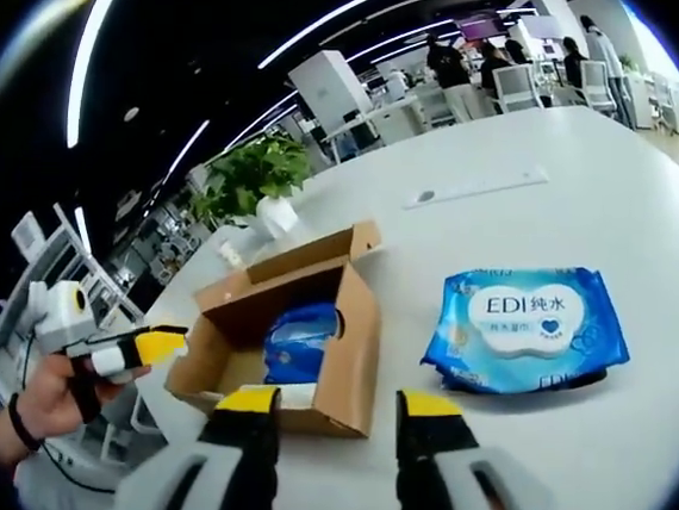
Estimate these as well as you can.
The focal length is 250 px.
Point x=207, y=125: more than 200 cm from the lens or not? Yes.
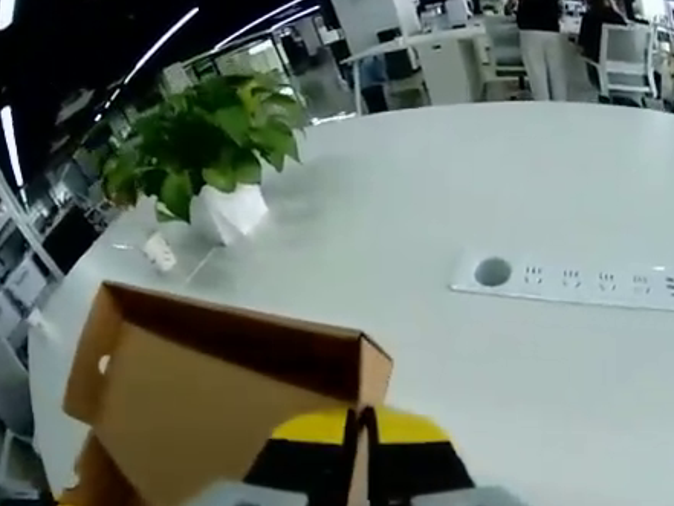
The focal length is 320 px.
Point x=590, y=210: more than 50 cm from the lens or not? No.
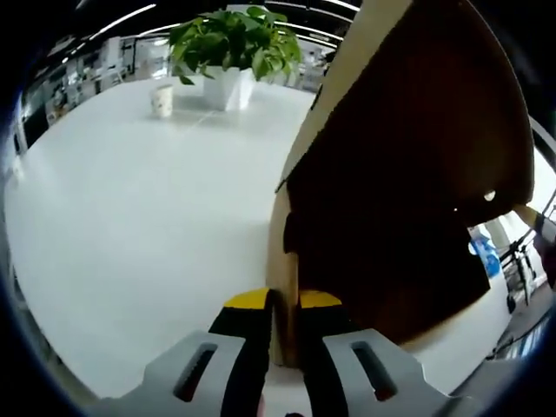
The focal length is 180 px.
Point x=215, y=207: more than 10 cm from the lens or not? Yes.
